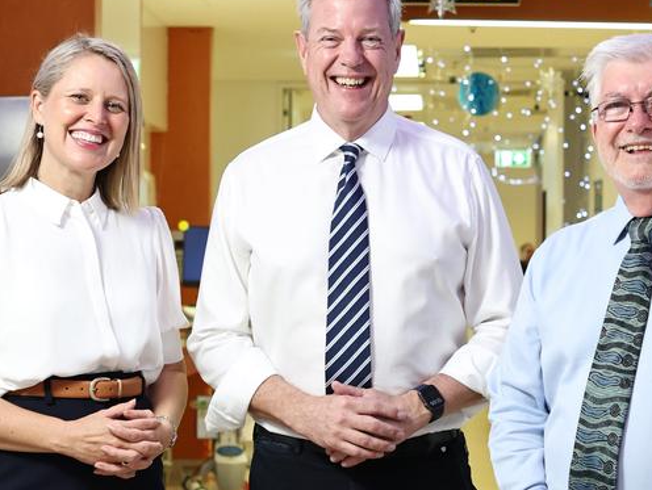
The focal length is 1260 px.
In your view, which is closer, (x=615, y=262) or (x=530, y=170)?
(x=615, y=262)

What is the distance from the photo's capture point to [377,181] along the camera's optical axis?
8.32 feet

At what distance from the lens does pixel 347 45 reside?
2405 mm

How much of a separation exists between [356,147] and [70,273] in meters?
0.61

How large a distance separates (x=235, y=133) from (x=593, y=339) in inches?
539

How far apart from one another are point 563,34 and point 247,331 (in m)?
8.44

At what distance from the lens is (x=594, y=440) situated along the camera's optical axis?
6.74 ft

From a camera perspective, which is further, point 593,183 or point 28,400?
point 593,183

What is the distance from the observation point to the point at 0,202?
8.03 ft

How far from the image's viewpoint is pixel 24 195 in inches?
97.1

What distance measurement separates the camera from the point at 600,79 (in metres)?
2.10

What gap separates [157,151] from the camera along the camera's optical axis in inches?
450

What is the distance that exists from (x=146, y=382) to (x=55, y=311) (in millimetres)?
259

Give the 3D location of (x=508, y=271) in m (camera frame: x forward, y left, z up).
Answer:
(2.48, -0.36, -0.05)

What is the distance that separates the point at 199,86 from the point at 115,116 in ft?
29.4

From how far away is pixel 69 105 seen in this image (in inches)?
96.1

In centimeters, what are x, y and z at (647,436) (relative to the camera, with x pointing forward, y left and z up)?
(200, -51, -31)

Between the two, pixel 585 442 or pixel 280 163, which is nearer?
pixel 585 442

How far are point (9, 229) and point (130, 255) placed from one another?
0.81ft

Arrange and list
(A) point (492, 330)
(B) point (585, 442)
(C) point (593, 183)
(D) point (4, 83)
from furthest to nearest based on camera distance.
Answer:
(C) point (593, 183) > (D) point (4, 83) > (A) point (492, 330) > (B) point (585, 442)

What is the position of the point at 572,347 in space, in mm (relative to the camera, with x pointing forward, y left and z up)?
(2114, -415, -173)

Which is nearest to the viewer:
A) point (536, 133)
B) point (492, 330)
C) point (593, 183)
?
point (492, 330)

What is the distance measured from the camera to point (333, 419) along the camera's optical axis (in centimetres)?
230
